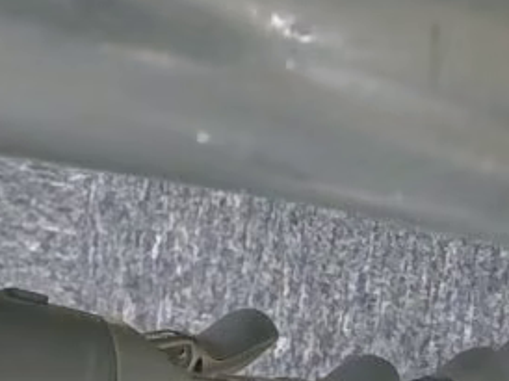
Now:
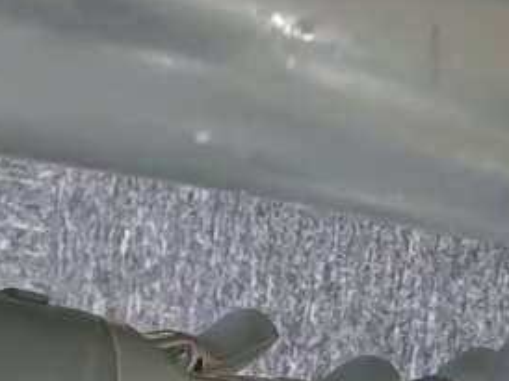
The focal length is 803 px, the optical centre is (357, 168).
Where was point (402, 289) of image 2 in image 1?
[437, 301]
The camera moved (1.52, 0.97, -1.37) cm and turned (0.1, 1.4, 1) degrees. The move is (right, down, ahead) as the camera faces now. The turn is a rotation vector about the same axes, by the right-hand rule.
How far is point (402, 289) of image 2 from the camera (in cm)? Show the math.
Match in image 1: (437, 301)
Lens distortion: small
Corrected for the turn = (437, 301) rotated by (-0.1, -1.4, -1) degrees = (420, 301)
Parallax in x = 420 − 402 = 18 px
Pixels from centre = 420 − 357 = 63 px
Depth = (focal length × move right − pixels from centre × move ahead) ÷ parallax = (803 × 1.52 − 63 × (-1.37)) ÷ 18 = (1220.56 − (-86.31)) ÷ 18 = 1306.87 ÷ 18 = 72.6 cm
